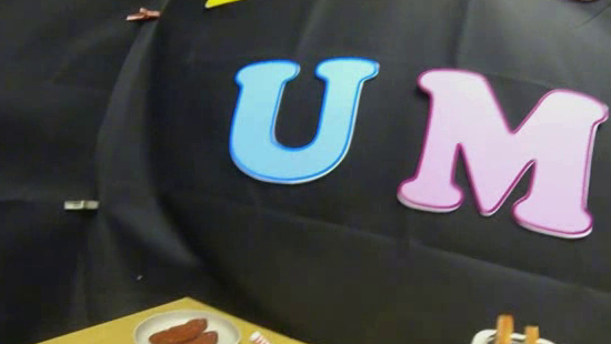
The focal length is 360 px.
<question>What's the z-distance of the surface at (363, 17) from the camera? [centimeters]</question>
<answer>72.8 cm</answer>
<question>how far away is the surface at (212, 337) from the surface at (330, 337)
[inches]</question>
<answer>9.2 in</answer>
